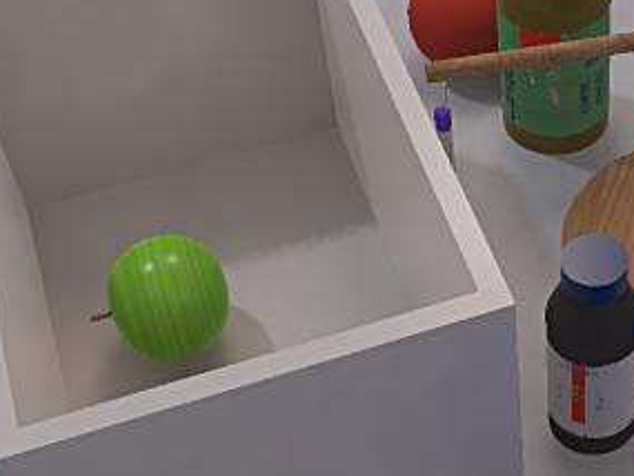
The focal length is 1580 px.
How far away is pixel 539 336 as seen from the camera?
0.807 meters

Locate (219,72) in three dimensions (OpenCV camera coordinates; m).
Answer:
(-0.052, -0.089, 0.872)

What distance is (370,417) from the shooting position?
0.635m

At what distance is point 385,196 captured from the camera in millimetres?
805

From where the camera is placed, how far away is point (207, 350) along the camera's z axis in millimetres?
826

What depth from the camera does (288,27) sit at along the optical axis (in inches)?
33.90

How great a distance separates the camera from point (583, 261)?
681mm

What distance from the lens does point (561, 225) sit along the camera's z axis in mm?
855

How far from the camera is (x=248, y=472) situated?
0.639m

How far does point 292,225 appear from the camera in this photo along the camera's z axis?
2.874ft
